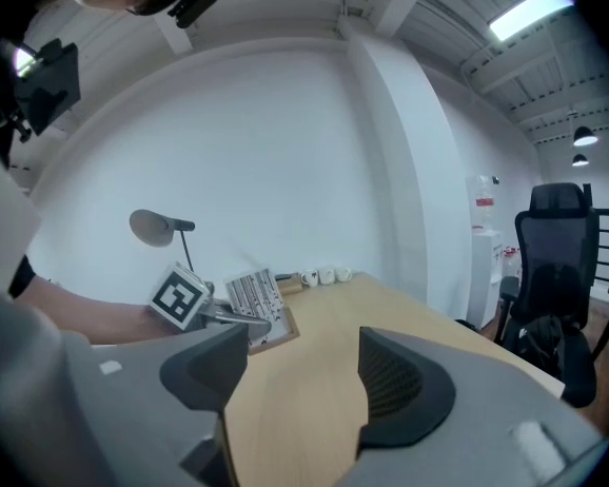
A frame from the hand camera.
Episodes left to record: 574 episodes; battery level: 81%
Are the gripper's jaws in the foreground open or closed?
Open

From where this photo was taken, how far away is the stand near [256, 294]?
10.2 in.

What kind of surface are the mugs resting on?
A light wooden table

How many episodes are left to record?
There are 574 episodes left to record.

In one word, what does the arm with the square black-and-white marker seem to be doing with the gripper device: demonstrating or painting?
Demonstrating

